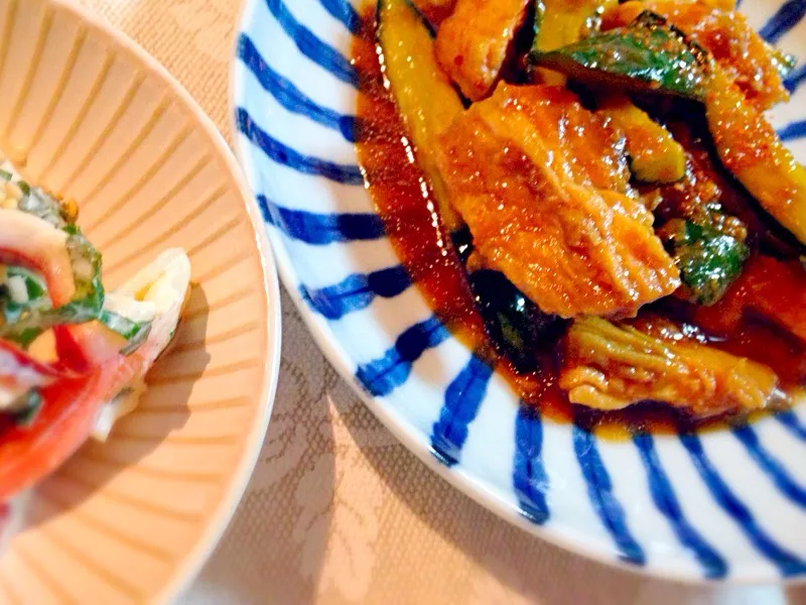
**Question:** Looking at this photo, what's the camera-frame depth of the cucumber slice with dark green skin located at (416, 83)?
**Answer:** ~219 mm

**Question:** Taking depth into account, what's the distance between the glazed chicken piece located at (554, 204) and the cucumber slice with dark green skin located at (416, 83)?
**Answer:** ~45 mm

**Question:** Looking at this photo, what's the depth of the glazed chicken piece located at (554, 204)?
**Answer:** ~195 mm

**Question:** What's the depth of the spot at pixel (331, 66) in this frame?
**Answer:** ~212 mm

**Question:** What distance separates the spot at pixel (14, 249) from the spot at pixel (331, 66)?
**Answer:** ~92 mm

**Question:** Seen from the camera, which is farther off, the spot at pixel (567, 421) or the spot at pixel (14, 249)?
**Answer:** the spot at pixel (567, 421)

